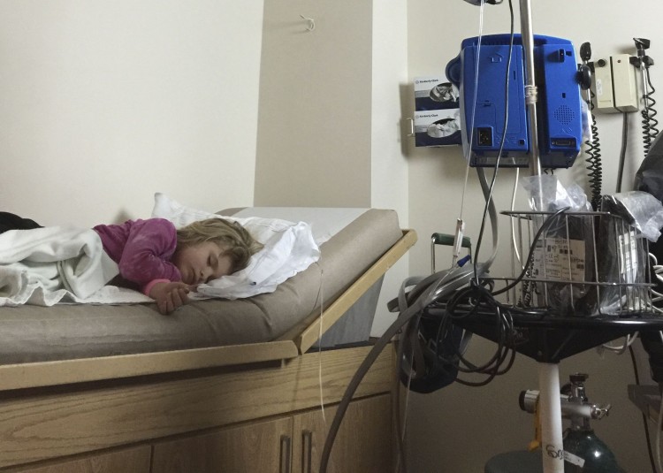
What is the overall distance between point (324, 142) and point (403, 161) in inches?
11.2

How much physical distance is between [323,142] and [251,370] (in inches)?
44.1

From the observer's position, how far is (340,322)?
4.58 feet

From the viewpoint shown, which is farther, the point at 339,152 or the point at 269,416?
the point at 339,152

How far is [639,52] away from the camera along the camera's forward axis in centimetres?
164

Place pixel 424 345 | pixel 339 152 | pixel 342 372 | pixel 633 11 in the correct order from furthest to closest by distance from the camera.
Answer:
pixel 339 152, pixel 633 11, pixel 342 372, pixel 424 345

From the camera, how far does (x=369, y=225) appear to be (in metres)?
1.44

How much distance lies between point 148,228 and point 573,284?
33.2 inches

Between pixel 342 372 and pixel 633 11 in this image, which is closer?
pixel 342 372

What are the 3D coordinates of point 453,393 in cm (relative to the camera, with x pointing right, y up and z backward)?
(39, -50, -182)

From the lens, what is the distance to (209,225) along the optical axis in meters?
1.34

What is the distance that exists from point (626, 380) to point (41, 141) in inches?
68.6

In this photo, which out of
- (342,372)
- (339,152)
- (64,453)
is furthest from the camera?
(339,152)

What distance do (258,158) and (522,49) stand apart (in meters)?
1.29

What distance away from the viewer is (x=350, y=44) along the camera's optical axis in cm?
202

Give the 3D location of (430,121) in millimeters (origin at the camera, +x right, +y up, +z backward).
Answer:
(330, 381, -1919)

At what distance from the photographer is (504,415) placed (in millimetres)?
1738

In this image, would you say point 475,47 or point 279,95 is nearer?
point 475,47

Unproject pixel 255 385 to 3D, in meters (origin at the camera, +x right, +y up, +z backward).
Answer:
(-0.15, -0.28, -1.10)

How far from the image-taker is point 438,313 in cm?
93

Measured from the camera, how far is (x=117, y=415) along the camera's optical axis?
872mm

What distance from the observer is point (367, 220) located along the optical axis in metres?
1.46

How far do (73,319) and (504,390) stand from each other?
4.29ft
